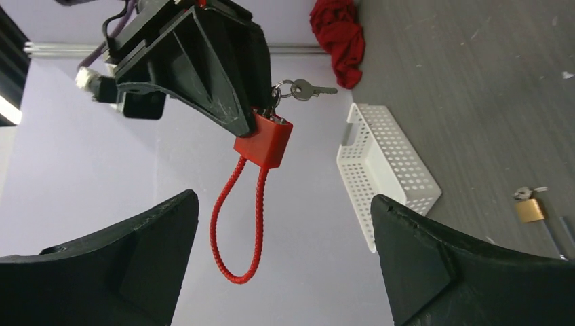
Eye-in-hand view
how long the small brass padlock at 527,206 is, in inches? 1.7 in
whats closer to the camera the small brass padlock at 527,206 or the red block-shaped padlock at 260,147 The red block-shaped padlock
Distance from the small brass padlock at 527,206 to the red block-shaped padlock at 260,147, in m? 0.372 m
